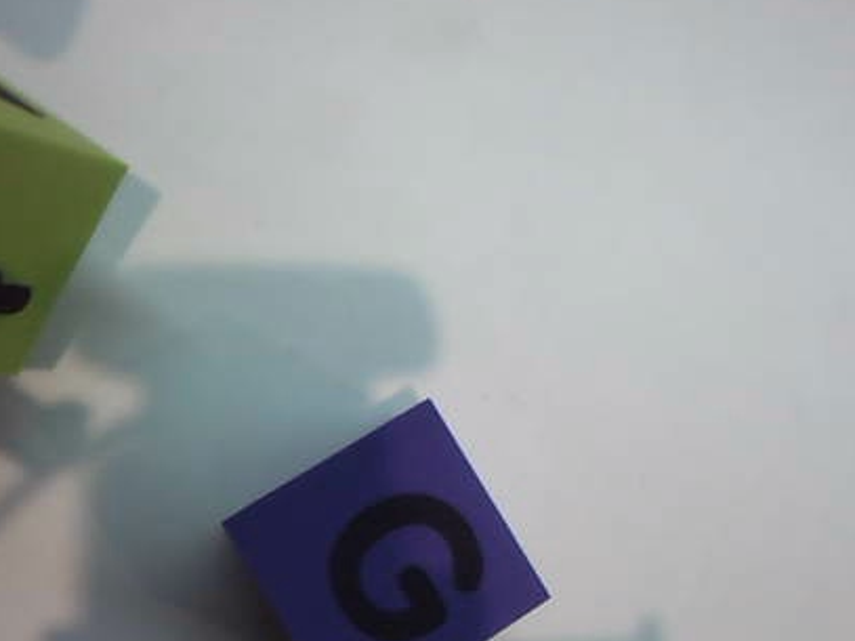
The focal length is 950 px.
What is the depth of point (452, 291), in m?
0.26
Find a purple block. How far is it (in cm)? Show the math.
Position in the image: (387, 564)
Edges: (287, 625), (490, 500)
Size in pixels = sqrt((490 - 287)^2 + (625 - 500)^2) = 238 px
Actual size: about 4.9 cm
Depth = focal length * actual size / size in pixels = 950 * 4.9 / 238 = 19.6 cm
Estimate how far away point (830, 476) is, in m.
0.27
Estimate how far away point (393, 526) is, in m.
0.20
